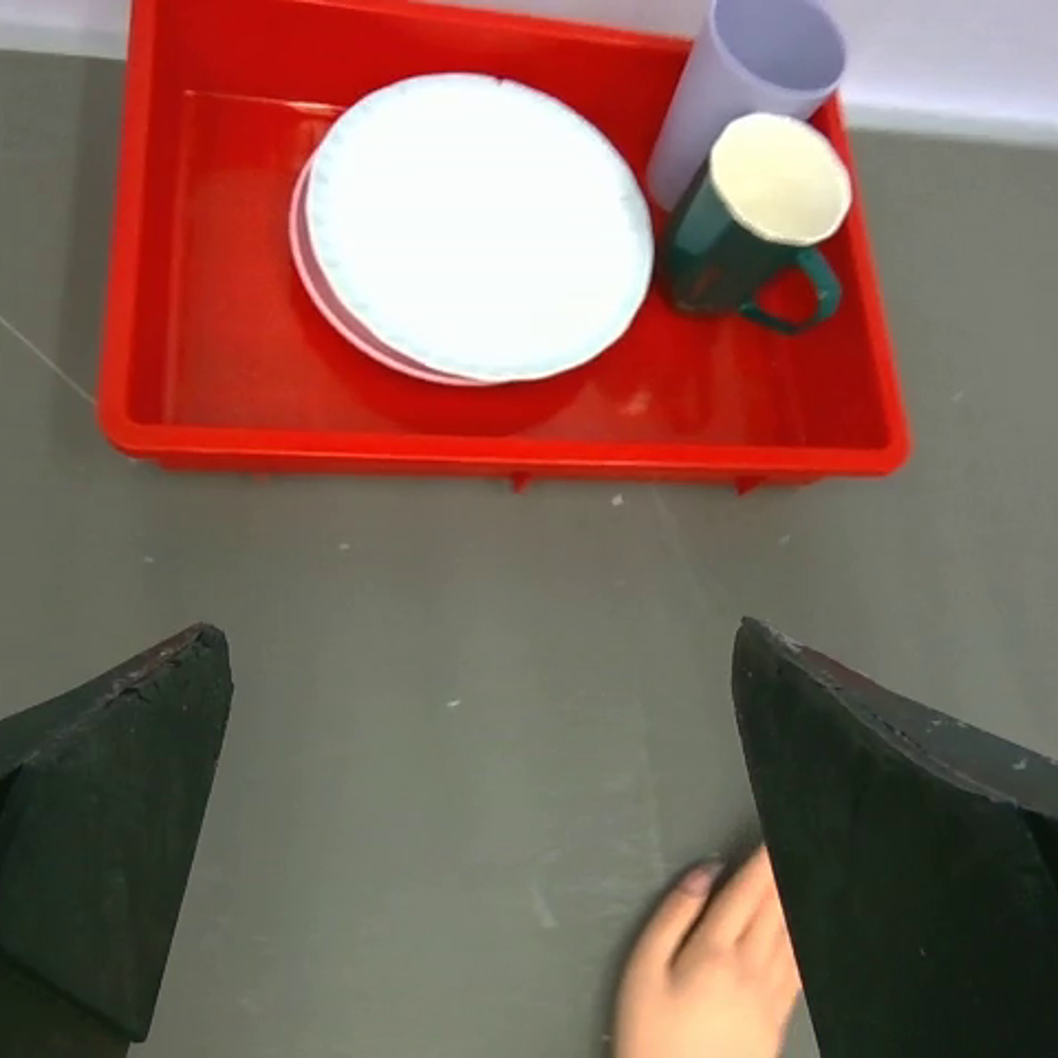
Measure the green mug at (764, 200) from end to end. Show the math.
Physical size ≈ 11.4 cm
Opposite edges: (741, 314), (782, 118)
Size in pixels = √((782 - 741)² + (314 - 118)²) = 200 px
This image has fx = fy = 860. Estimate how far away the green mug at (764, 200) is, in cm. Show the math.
Distance = focal length · physical size / size in pixels = 860 · 11.4 / 200 = 49.0 cm
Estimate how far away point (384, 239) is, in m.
0.510
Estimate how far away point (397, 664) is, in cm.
47.6
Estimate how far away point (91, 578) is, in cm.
45.6
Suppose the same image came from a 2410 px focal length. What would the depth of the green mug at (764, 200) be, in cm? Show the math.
Distance = focal length · physical size / size in pixels = 2410 · 11.4 / 200 = 137.4 cm
